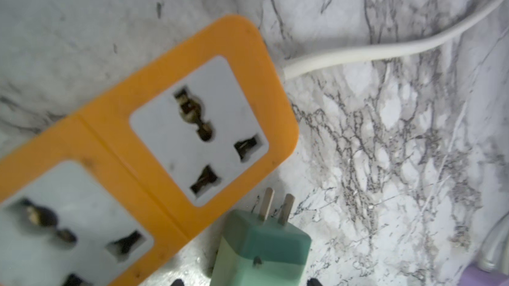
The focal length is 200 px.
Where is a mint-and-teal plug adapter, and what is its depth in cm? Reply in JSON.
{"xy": [259, 272], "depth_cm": 9.2}
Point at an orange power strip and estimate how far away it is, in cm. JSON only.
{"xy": [120, 164], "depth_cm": 5.6}
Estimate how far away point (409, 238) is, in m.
0.190
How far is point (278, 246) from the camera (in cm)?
9.5
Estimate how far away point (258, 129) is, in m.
0.072
